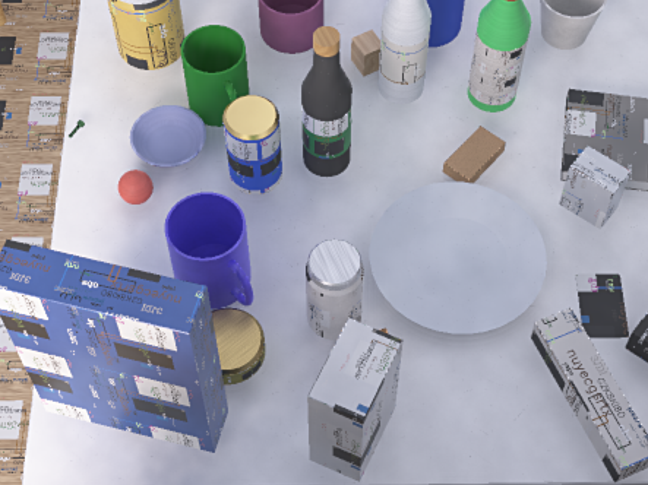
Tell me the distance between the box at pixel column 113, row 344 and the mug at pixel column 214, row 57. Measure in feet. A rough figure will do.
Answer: 2
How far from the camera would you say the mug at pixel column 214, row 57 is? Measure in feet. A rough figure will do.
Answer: 5
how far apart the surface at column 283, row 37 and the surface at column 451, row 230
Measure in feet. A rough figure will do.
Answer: 1
